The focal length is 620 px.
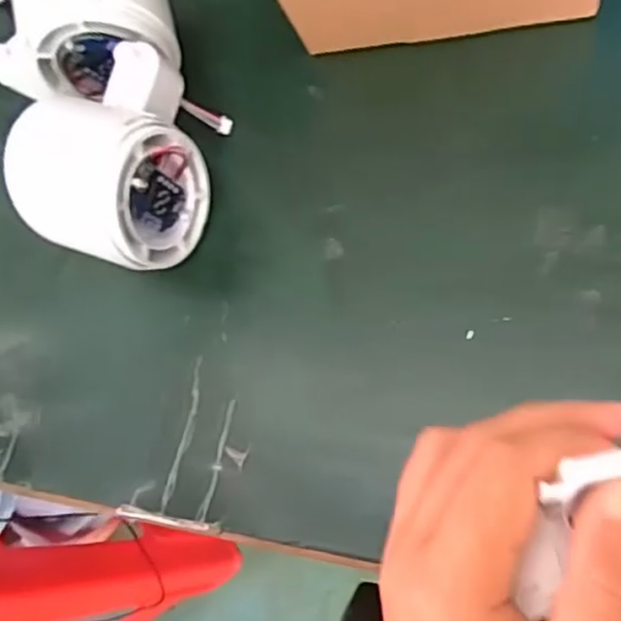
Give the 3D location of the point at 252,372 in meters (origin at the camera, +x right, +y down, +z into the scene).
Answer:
(-0.023, 0.030, 0.285)

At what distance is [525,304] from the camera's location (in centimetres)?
25.1

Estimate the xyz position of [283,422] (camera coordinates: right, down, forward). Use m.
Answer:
(-0.011, 0.050, 0.273)

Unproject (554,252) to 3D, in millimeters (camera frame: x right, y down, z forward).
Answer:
(101, -24, 254)

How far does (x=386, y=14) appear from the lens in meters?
0.291

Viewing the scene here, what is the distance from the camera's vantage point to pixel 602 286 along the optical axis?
242 mm

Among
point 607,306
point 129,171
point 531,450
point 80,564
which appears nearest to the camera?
point 531,450

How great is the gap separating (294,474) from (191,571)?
0.748 m

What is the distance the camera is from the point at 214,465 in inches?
10.91

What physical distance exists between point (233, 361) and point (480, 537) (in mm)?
160

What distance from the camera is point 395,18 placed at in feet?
0.958

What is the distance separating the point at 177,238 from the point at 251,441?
94 millimetres

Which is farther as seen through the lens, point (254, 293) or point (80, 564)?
point (80, 564)

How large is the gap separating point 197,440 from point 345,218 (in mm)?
116

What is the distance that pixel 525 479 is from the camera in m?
0.156

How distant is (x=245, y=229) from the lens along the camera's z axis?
0.311 metres

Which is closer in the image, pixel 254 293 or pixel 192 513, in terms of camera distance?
pixel 192 513

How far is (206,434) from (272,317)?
2.29 inches

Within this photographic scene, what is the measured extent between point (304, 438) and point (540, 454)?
127 mm

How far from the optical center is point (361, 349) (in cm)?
27.0

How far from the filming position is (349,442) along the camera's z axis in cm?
26.0

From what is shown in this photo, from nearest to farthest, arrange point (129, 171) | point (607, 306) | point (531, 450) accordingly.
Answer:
point (531, 450) < point (607, 306) < point (129, 171)
